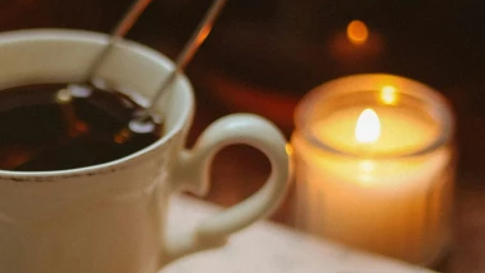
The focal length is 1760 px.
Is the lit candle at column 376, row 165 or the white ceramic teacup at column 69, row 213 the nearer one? the white ceramic teacup
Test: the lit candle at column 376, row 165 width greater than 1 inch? yes
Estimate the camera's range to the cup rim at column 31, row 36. 21.6 inches
